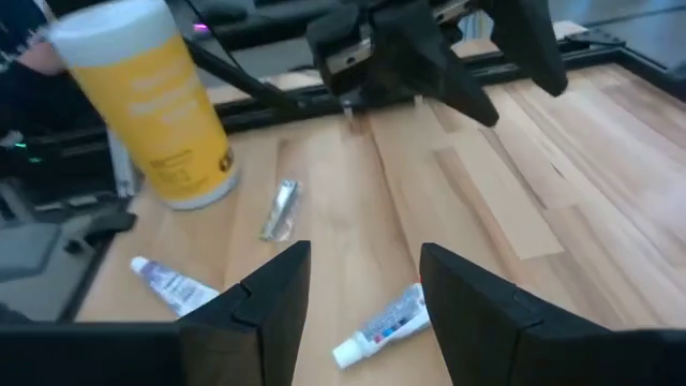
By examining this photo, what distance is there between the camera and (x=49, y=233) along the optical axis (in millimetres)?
443

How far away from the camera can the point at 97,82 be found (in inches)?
12.42

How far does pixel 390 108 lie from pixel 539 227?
28.0 centimetres

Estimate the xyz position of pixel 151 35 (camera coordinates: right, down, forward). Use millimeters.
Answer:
(-172, -145, 314)

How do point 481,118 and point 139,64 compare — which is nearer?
point 481,118

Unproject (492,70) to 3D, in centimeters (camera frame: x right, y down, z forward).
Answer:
(23.6, -19.2, 53.5)

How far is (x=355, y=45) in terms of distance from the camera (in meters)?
0.215

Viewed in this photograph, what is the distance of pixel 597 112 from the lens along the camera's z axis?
1.463 ft

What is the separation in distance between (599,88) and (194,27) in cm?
76.6

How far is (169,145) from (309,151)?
0.178 meters

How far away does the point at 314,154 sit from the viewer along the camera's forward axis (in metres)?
0.472

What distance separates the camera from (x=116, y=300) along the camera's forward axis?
1.143 ft

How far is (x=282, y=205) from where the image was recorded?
1.309 ft

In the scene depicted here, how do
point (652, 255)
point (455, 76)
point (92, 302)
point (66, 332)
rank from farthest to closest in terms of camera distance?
1. point (92, 302)
2. point (652, 255)
3. point (455, 76)
4. point (66, 332)

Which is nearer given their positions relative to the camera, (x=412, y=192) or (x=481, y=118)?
(x=481, y=118)

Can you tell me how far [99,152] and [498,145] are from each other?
59.4 centimetres

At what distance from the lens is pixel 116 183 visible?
1.563 ft

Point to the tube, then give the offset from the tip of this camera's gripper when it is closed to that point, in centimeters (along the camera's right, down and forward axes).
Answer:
[382,324], offset (2.1, 8.0, 15.5)
